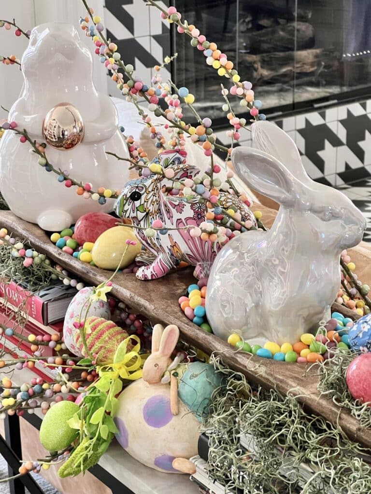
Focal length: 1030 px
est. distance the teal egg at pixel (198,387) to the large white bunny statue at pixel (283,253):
0.162 m
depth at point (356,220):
0.987 m
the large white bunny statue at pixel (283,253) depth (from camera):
1.021 m
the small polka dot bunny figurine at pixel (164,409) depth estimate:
1.064 m
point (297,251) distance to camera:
1.013 m
